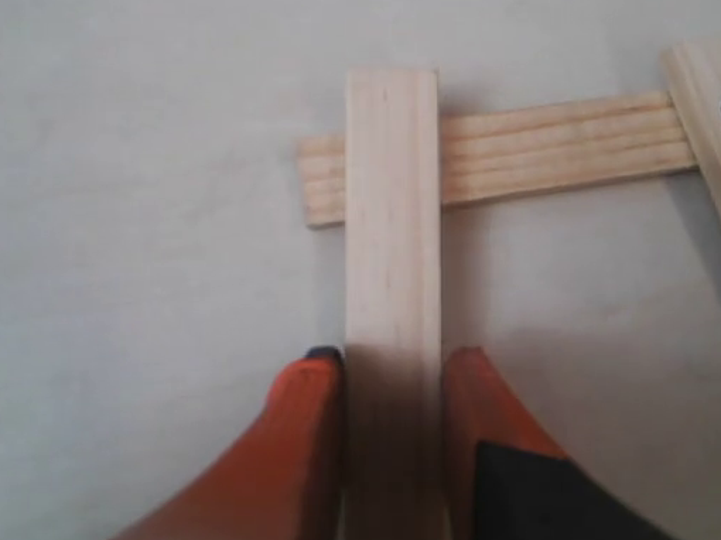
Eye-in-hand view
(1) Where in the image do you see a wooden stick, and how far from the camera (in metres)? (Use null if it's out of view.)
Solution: (392, 231), 0.123 m
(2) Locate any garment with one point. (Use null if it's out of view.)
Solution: null
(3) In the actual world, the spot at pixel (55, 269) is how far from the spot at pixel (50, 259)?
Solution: 0.002 m
